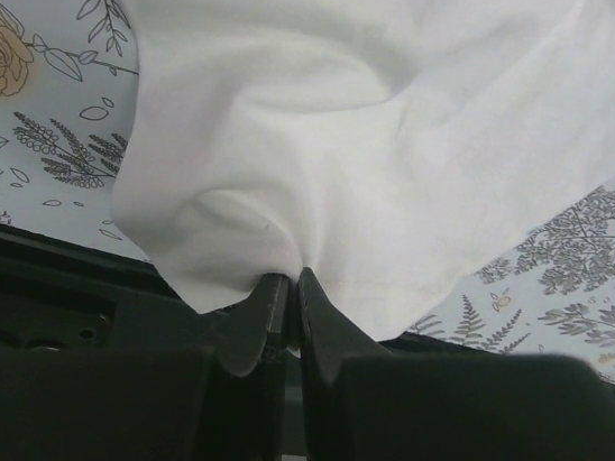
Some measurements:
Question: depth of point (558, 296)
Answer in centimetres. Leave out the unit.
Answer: 25.4

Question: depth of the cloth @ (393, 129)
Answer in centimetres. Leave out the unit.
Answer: 16.5

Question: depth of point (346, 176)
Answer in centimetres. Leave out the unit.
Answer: 16.8

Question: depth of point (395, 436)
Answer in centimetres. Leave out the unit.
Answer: 3.1

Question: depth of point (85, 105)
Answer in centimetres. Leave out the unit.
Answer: 13.9

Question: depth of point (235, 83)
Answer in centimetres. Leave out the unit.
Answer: 13.8

